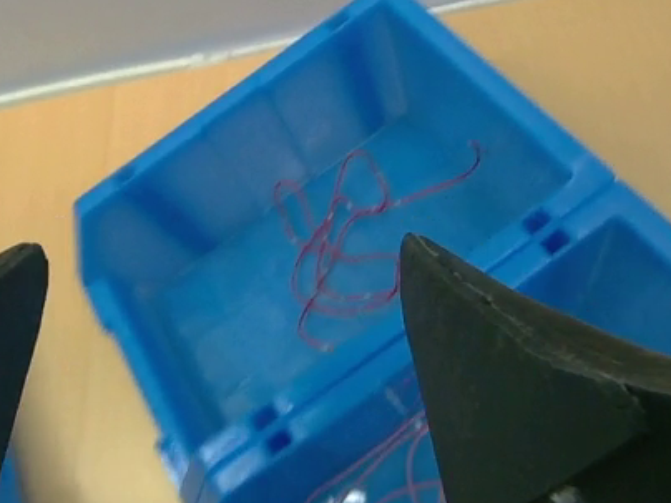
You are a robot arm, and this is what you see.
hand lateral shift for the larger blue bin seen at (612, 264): right 16.1 centimeters
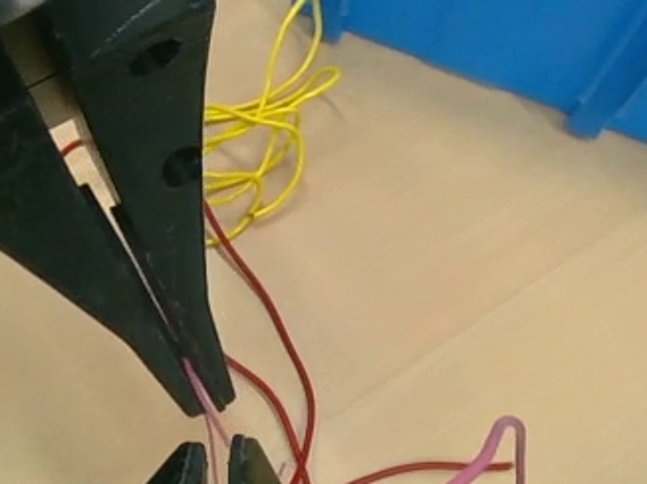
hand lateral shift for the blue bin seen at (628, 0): right 15.5 centimeters
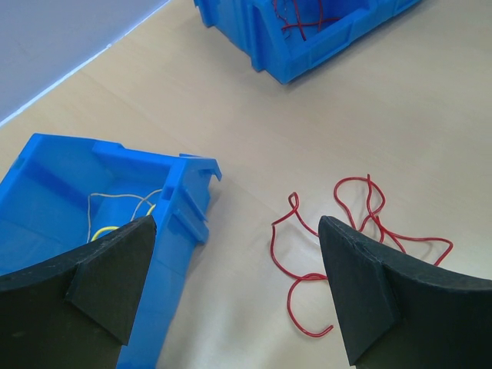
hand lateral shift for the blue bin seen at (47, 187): left 18.3 centimeters
